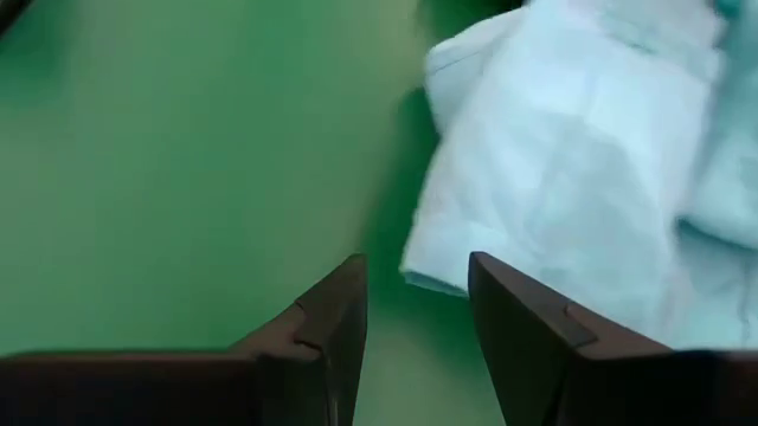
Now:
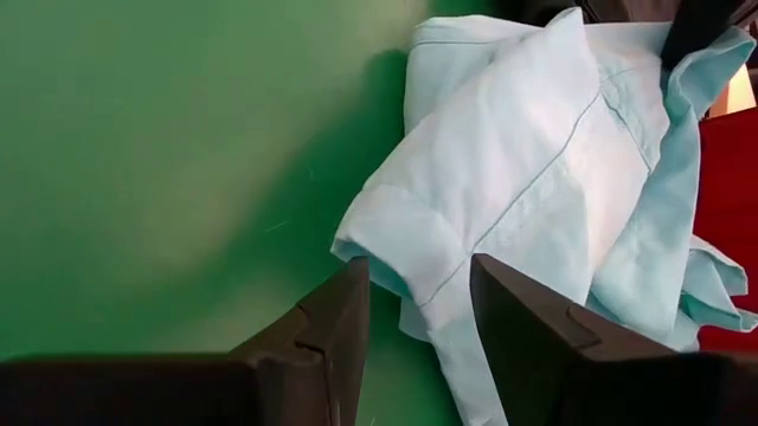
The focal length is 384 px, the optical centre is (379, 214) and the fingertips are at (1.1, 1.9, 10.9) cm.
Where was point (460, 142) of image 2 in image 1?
[471, 156]
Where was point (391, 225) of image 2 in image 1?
[435, 247]
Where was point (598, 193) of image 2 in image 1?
[642, 135]
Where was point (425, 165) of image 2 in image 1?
[451, 186]
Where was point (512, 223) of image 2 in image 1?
[552, 200]
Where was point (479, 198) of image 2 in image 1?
[509, 194]
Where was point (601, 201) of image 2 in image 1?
[649, 142]
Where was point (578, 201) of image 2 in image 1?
[618, 154]
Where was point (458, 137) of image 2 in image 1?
[469, 153]
